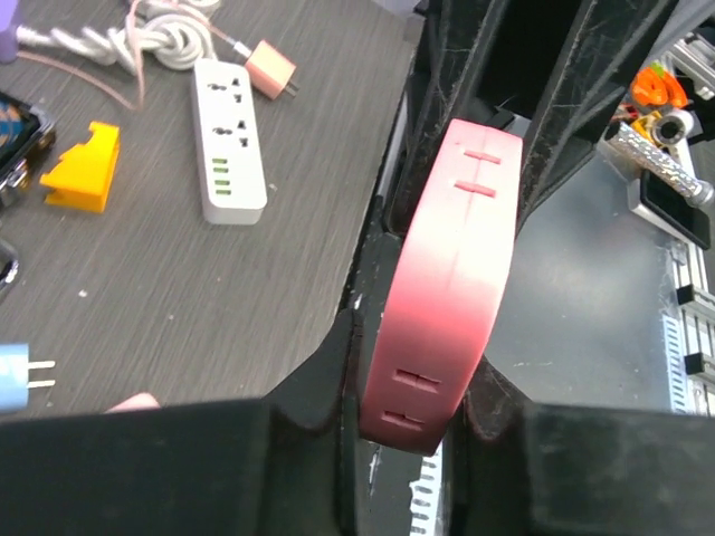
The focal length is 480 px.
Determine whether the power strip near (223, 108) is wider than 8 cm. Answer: no
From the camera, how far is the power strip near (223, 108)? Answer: 44.4 cm
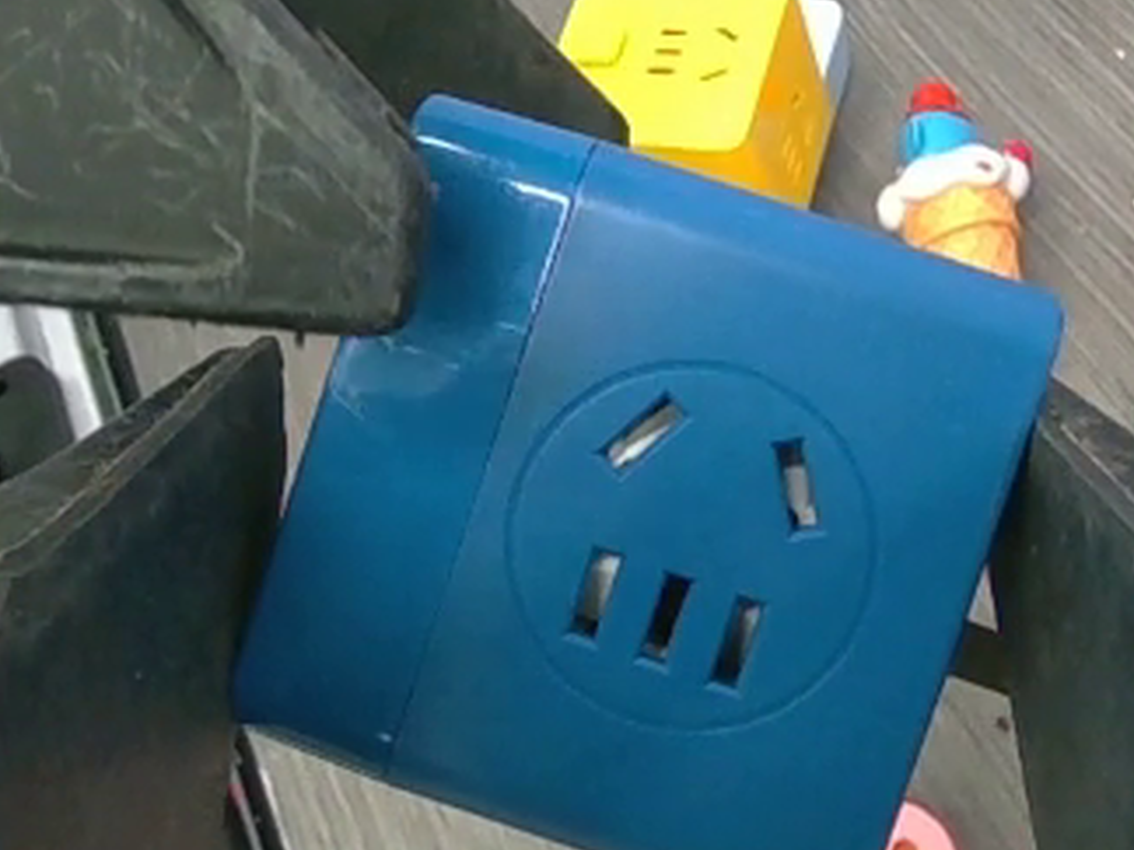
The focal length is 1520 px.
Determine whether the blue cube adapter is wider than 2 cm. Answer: yes
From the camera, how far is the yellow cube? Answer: 38.7 cm
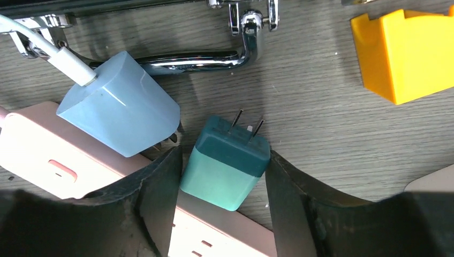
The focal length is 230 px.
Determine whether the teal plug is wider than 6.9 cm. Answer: no
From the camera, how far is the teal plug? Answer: 12.4 cm
